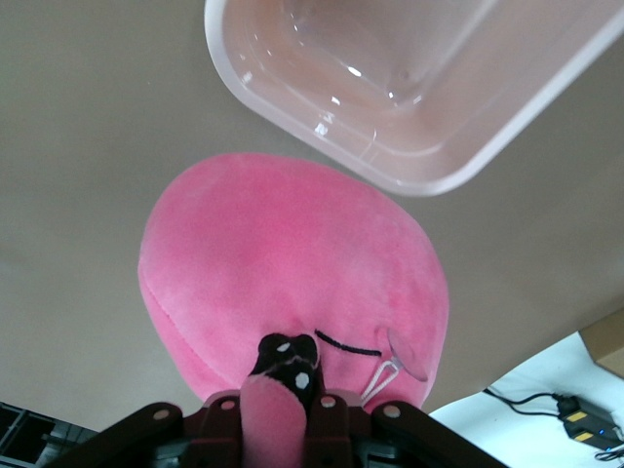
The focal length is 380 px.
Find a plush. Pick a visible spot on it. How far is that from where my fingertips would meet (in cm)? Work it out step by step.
Where the fingertips would meet: at (289, 372), depth ≈ 16.4 cm
Plush: at (263, 246), depth ≈ 20.3 cm
Forward = object depth - fingertip depth = 20.3 - 16.4 = 3.9 cm
Right of the fingertips ≈ -1.6 cm
Down from the fingertips ≈ -5.4 cm
Total distance = √(forward² + right² + down²) = √(3.9² + (-1.6)² + (-5.4)²) = 6.9 cm
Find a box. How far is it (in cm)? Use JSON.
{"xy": [603, 336], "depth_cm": 57.4}
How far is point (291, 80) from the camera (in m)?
0.398
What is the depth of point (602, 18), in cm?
24.2
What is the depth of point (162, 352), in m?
0.739
